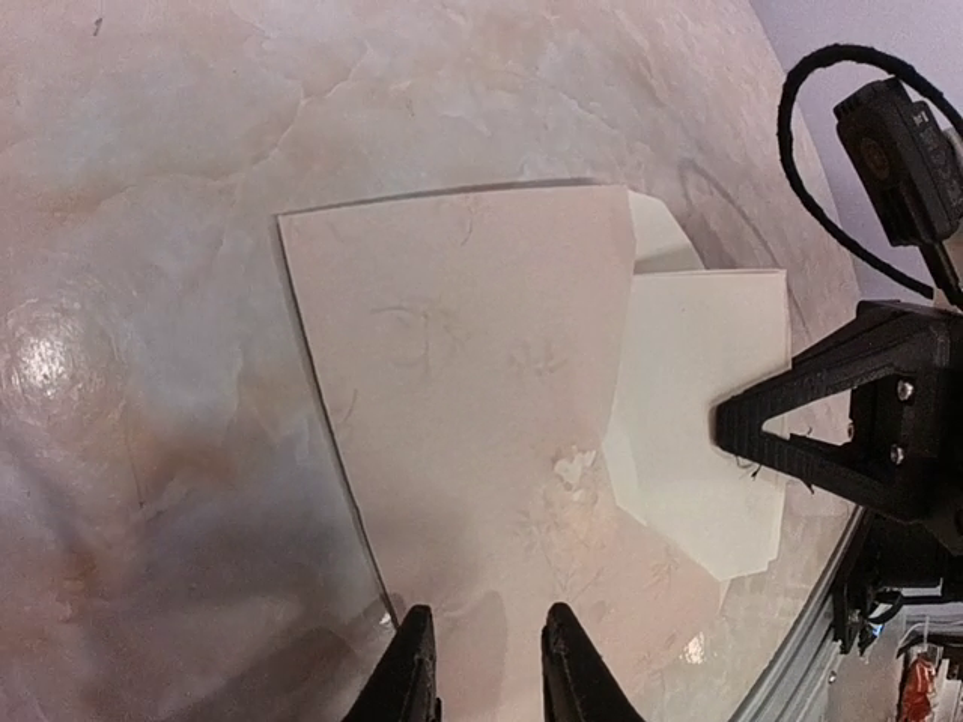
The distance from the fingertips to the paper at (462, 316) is 3 inches.
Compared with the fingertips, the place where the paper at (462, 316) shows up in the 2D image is higher.
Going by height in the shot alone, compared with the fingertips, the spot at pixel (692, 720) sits lower.
